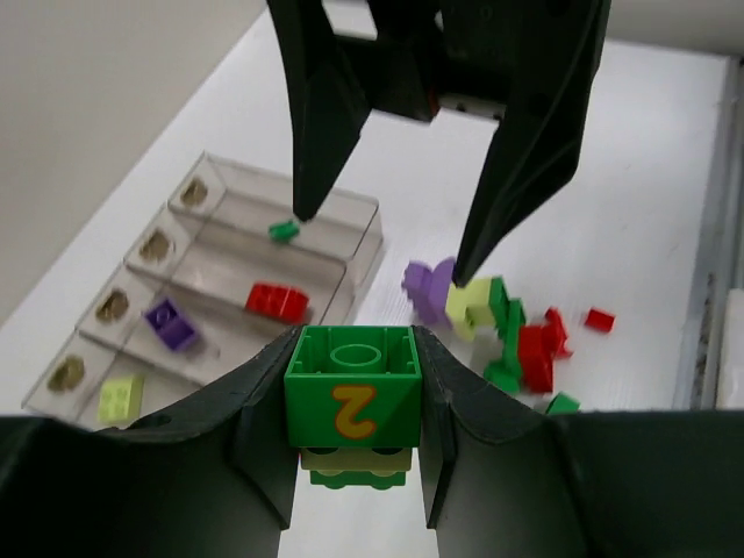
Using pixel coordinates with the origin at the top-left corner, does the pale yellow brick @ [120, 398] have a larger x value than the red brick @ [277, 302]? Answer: no
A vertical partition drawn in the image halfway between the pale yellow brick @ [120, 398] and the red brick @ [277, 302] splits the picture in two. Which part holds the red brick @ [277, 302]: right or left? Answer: right
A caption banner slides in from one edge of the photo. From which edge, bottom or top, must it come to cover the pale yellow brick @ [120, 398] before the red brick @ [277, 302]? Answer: bottom
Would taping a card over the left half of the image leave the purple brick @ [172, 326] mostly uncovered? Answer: no
